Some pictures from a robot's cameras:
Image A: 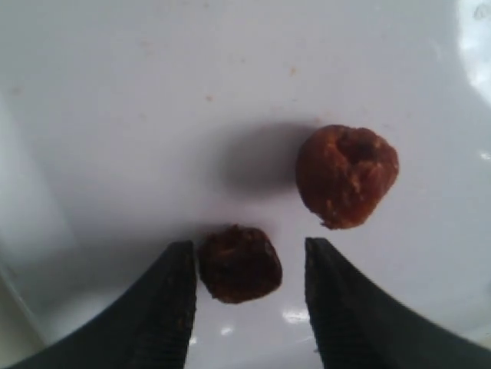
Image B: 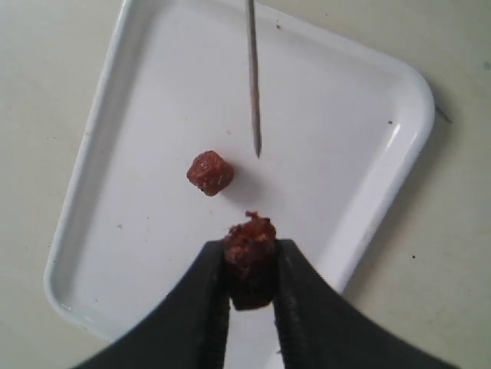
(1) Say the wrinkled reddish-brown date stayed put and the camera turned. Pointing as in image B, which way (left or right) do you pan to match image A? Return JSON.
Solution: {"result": "left"}
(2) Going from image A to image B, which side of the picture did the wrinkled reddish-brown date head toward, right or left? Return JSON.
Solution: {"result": "left"}
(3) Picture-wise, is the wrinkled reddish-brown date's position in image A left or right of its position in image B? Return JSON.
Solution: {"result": "right"}
